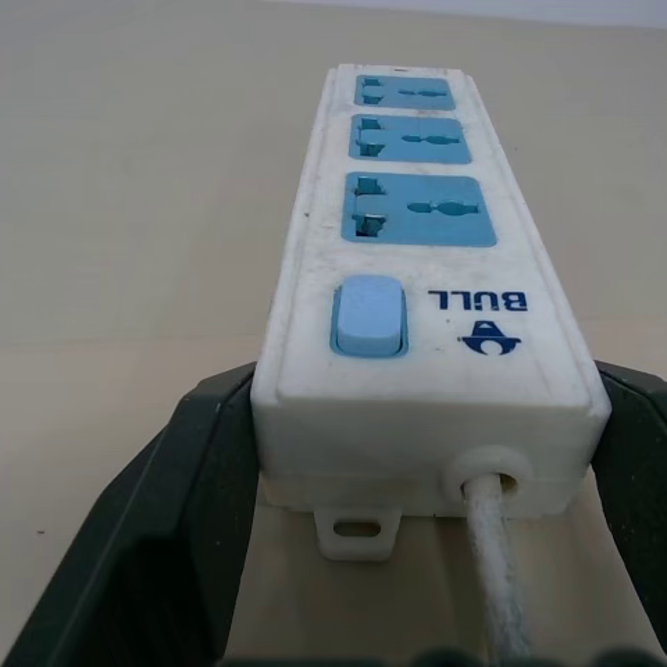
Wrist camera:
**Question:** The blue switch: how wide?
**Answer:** 12 mm wide.

